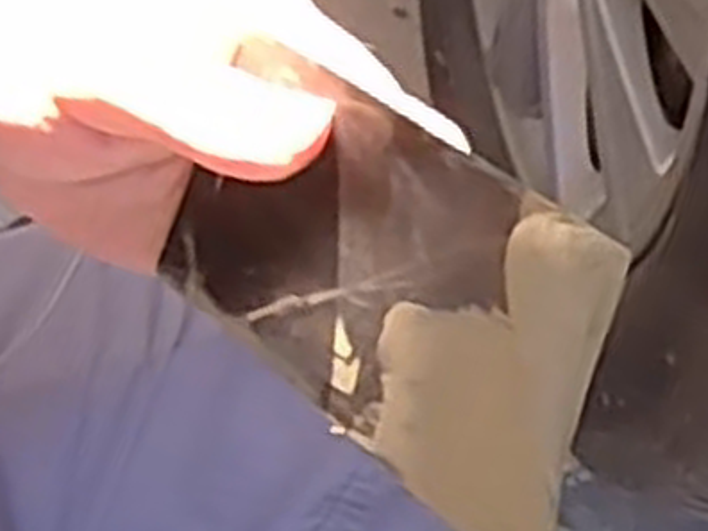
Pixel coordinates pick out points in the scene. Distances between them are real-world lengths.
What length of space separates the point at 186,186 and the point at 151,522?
30.2 cm

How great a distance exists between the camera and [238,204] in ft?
1.046

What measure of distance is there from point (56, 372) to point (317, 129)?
12.79 inches

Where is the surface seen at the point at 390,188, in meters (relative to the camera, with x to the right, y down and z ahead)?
(0.007, -0.015, 0.277)

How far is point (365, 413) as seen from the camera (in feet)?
0.968

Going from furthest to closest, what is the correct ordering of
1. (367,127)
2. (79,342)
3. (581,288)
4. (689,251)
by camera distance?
(79,342) > (689,251) > (367,127) > (581,288)

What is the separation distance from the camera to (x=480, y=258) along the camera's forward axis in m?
0.261

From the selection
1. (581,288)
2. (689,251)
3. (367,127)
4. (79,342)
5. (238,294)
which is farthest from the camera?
(79,342)

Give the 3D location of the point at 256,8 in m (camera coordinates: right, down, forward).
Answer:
(-0.021, -0.056, 0.306)

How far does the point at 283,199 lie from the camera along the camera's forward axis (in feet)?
0.998

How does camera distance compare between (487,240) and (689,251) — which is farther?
(689,251)

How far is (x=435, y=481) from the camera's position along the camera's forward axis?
286 mm

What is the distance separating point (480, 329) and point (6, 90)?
0.408ft

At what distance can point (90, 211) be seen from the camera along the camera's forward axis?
0.349 meters

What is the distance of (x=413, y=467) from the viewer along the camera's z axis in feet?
0.952

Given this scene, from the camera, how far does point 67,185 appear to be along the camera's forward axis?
341 mm

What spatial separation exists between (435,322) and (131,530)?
0.357 meters

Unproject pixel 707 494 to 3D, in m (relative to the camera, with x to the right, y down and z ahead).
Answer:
(0.148, 0.096, 0.591)

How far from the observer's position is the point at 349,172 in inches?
11.19

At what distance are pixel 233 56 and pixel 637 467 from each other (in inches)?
15.98

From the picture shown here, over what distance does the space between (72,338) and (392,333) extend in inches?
12.57

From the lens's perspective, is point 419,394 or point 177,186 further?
point 177,186

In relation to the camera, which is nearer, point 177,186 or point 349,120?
point 349,120
